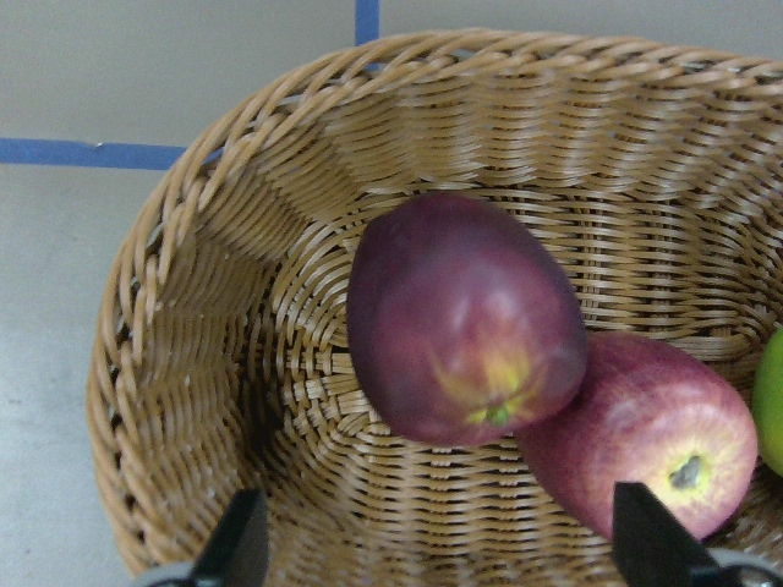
Operator: how much the gripper must go left-right, up-down and front-back for touching the apple at x=653, y=418? (in cm) No need to be exact. Leave out the unit. Use signs: + is left and up and forward.
Robot: -7, +1, +2
